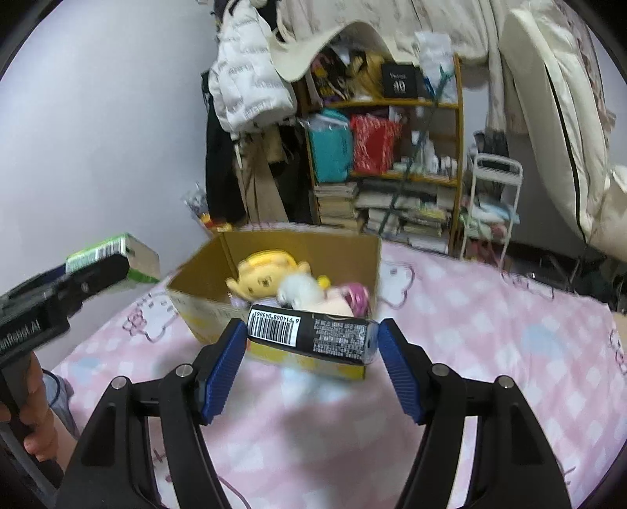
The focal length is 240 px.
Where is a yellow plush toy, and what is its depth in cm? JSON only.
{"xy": [262, 271], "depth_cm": 32.4}
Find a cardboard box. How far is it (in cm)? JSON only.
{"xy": [349, 259], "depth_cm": 32.4}
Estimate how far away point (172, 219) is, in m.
1.132
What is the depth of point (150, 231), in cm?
104.4
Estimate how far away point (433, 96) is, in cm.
70.2
